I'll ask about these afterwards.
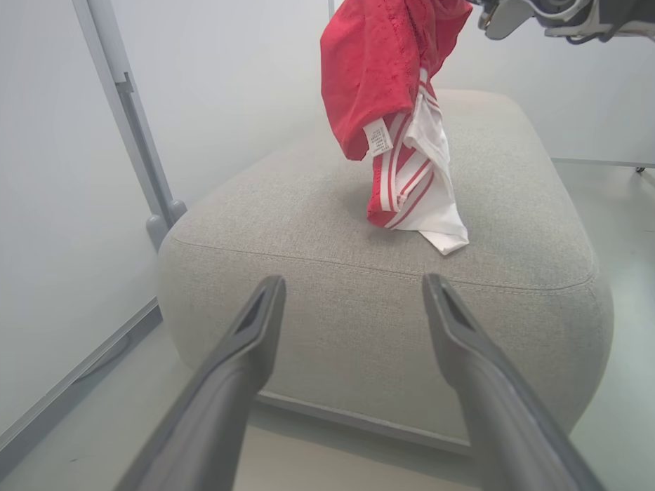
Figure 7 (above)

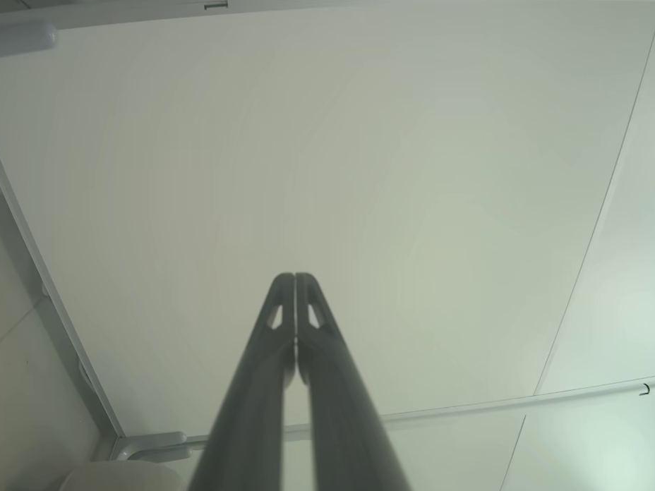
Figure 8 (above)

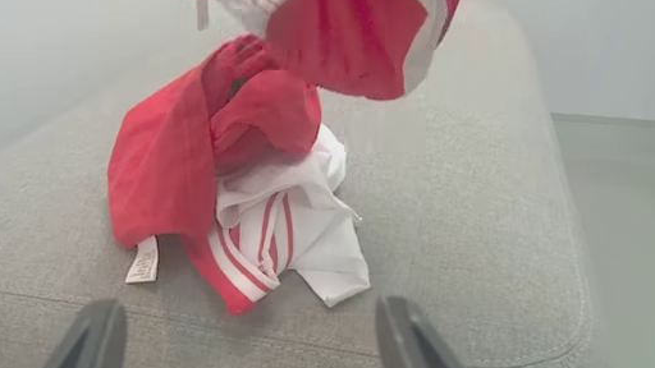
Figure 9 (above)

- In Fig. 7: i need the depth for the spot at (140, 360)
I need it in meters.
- 0.747 m
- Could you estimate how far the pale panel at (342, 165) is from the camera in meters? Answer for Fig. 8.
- 0.657 m
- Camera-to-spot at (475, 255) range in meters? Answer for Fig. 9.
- 0.419 m
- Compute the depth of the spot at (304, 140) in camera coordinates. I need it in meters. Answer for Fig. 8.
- 0.626 m
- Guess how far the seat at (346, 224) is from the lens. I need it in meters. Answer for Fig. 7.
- 0.396 m
